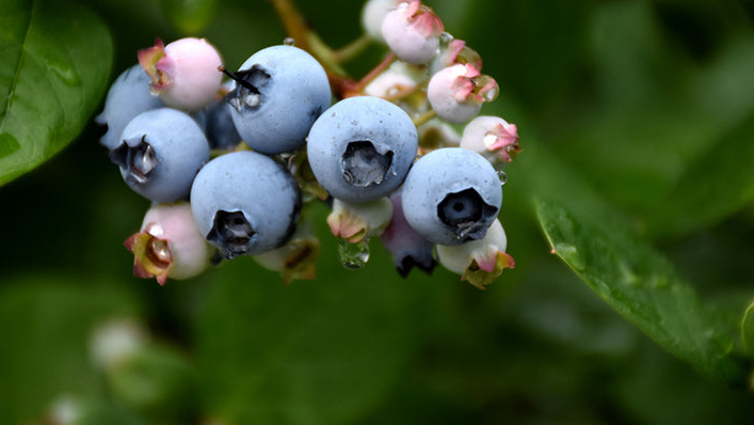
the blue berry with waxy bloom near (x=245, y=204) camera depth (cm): 16.1
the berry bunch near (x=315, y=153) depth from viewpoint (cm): 16.0
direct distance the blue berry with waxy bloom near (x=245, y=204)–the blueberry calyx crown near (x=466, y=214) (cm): 2.8
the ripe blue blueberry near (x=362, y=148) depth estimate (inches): 6.2
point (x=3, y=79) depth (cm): 17.7
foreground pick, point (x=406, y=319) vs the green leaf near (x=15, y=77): green leaf near (x=15, y=77)
